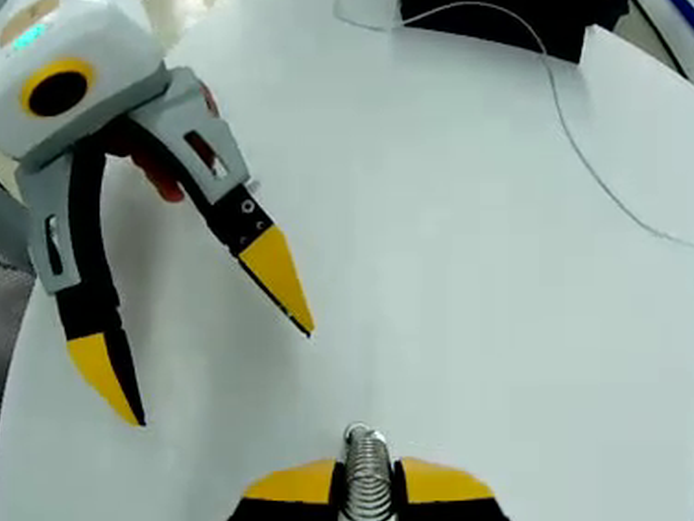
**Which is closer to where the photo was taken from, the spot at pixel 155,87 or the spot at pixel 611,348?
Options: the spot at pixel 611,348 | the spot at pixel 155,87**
the spot at pixel 155,87

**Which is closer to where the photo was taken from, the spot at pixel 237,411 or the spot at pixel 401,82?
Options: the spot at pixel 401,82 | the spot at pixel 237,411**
the spot at pixel 237,411

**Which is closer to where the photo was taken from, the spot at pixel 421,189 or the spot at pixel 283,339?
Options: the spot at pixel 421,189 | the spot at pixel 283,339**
the spot at pixel 283,339

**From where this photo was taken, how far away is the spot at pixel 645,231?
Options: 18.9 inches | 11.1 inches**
11.1 inches

